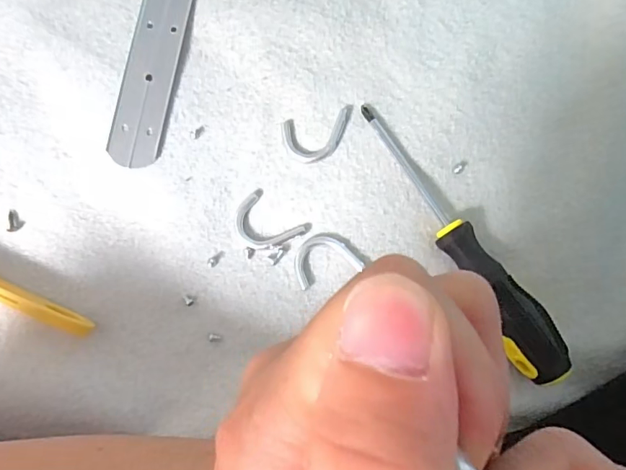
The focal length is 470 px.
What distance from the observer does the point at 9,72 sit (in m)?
0.326

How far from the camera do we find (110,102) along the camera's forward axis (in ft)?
1.043

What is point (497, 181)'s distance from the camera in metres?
0.306

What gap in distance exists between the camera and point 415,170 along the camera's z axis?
0.309 meters

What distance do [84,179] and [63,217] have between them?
0.029 m

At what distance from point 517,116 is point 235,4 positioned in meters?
0.209

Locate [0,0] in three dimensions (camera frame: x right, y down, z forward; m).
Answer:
(-0.222, -0.166, 0.332)

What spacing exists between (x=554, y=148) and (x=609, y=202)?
0.047 m

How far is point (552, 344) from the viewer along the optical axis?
0.874 feet

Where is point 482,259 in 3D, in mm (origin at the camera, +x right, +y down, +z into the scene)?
(102, 15, 282)

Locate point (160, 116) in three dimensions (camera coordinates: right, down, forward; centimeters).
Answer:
(-10.4, -8.1, 31.8)

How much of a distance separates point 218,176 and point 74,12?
0.161 meters

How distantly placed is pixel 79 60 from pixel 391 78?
0.217m

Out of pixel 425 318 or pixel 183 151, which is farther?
pixel 183 151

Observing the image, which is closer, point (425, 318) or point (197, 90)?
point (425, 318)

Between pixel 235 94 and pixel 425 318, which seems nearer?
pixel 425 318

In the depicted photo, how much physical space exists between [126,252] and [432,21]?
0.260m

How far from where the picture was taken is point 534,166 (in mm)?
304

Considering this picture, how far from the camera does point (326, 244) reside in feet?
1.002

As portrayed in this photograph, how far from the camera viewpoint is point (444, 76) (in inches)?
12.51

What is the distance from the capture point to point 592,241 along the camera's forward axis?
293mm
